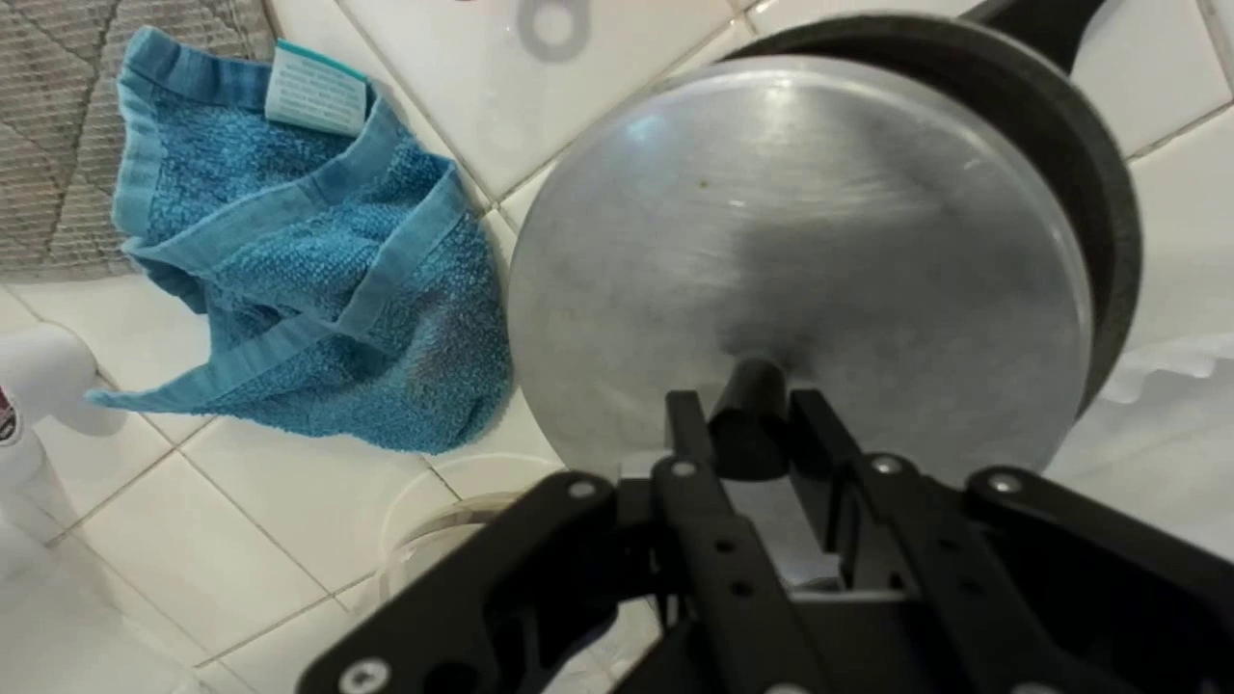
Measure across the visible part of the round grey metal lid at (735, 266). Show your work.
True size ≈ 13.5 cm
Opposite edges: (513, 263), (1083, 272)
Apparent size = √((1083 − 513)² + (272 − 263)²) = 570 px
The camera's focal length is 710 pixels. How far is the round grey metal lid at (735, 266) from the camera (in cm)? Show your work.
Distance = focal length × true size ÷ apparent size = 710 × 13.5 ÷ 570 = 16.8 cm
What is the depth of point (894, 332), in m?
0.167
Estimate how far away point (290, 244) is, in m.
0.238
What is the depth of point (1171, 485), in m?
0.276
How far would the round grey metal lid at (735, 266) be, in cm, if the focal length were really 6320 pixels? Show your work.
Distance = focal length × true size ÷ apparent size = 6320 × 13.5 ÷ 570 = 149.7 cm
